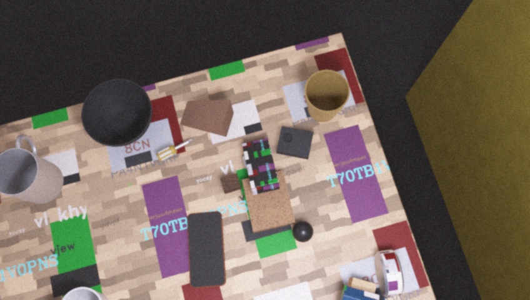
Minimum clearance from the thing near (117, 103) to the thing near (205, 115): 0.066 meters
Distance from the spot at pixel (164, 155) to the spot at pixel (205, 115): 0.119 meters
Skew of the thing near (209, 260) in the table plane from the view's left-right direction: 85°
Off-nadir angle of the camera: 14°
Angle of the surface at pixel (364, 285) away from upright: 90°
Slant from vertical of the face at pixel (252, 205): 90°
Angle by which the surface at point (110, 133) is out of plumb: 40°
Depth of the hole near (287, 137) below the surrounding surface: 0.006 meters
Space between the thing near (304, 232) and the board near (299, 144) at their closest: 0.131 meters
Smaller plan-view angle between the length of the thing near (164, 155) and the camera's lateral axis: 28°
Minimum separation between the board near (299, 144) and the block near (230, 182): 0.094 meters
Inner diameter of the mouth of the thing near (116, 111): 0.139 meters
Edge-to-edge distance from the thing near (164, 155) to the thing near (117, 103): 0.047 meters
